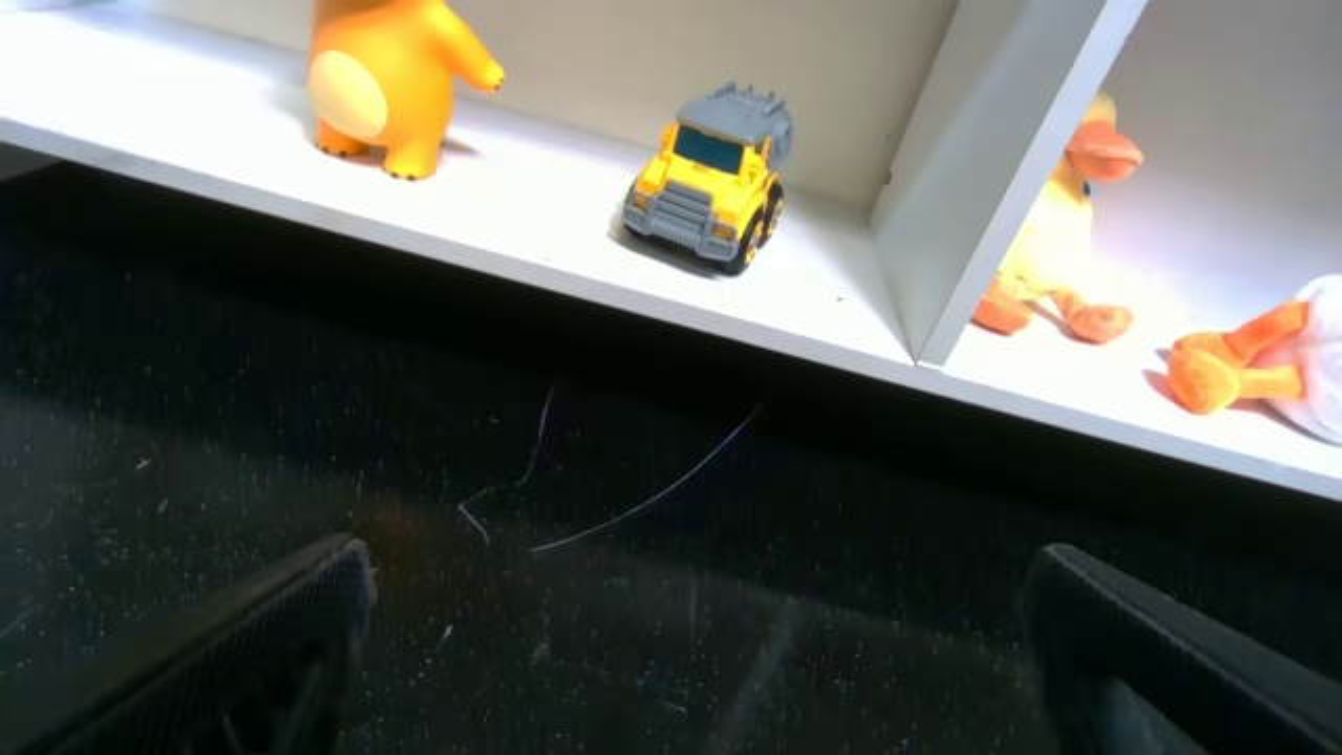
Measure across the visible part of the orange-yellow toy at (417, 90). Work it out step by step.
True size ≈ 8.2 cm
Endpoints: (309, 90), (495, 90)
Size in pixels = 495 - 309 = 186 px
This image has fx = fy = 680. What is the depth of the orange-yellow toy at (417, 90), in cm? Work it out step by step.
Distance = focal length · true size / size in pixels = 680 · 8.2 / 186 = 30.0 cm
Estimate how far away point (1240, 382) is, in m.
0.34
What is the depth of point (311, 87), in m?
0.30
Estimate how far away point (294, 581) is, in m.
0.09
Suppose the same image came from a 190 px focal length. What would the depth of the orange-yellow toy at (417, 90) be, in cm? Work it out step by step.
Distance = focal length · true size / size in pixels = 190 · 8.2 / 186 = 8.4 cm
